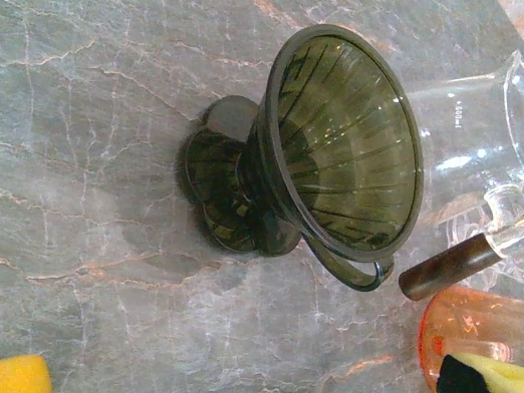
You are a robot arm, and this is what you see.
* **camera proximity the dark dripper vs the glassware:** the dark dripper
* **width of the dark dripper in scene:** 122 millimeters
